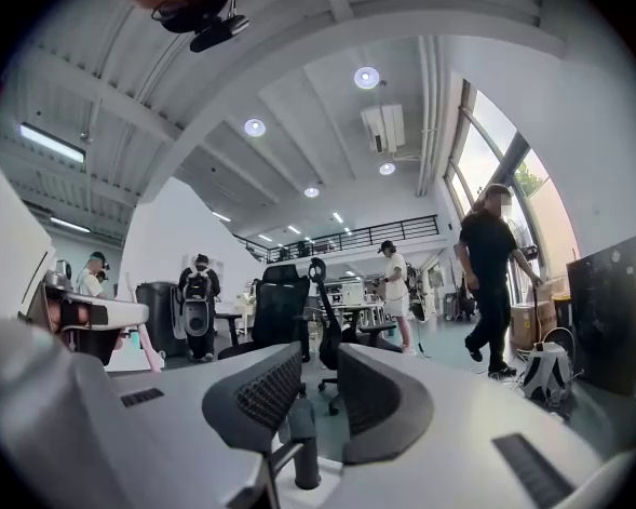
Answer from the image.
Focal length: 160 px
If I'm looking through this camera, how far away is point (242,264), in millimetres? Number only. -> 4835
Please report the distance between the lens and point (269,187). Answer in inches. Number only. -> 295.7
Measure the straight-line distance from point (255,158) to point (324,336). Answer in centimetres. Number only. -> 697.7
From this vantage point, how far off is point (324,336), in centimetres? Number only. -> 117.1
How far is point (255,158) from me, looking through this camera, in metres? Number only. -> 5.846
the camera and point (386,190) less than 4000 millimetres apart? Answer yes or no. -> No
